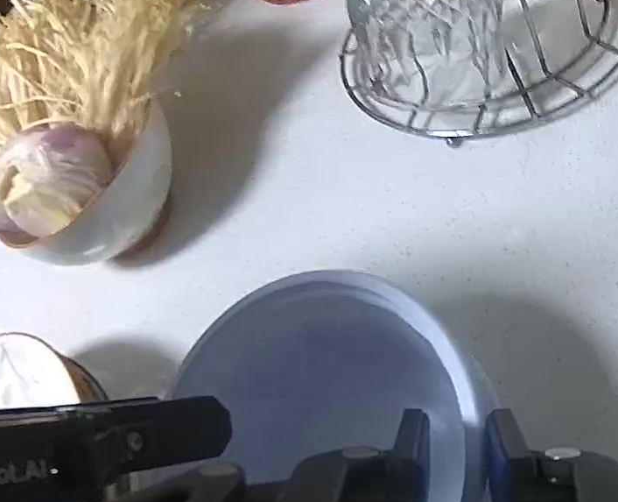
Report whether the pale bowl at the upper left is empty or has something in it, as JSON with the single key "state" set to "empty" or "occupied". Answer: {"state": "occupied"}
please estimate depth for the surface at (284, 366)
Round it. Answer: 20 cm.
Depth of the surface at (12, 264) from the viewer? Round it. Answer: 43 cm.
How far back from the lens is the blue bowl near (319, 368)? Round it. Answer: 20 cm.
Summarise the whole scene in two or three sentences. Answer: A white tabletop holds a large bluish bowl near the bottom, with a black gripper in front of it. At the upper left, a pale bowl holds a purplish-white bulb with long dry strands, and at the upper right a clear faceted glass item sits on a round metal wire rack. Part of a light, brown-rimmed object shows at the lower left, and a bit of something red peeks in at the top edge.
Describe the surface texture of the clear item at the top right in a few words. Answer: Cut, faceted glass pattern
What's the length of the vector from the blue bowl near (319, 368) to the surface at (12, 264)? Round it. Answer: 32 cm.
